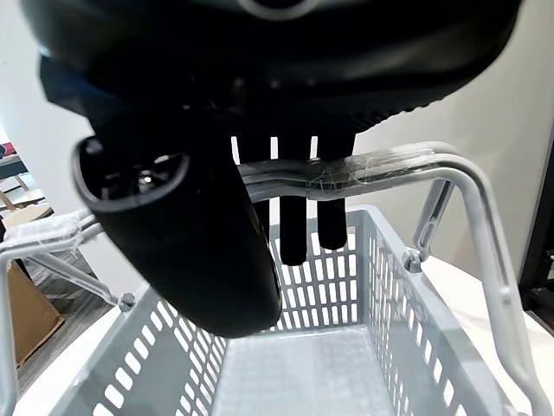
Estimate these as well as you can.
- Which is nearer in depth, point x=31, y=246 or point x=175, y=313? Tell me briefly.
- Looks like point x=31, y=246.
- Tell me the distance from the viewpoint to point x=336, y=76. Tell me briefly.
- About 0.051 m.
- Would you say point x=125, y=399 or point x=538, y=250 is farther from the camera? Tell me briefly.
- Point x=538, y=250 lies farther out.
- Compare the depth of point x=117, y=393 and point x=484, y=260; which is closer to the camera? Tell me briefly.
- I'd say point x=484, y=260.
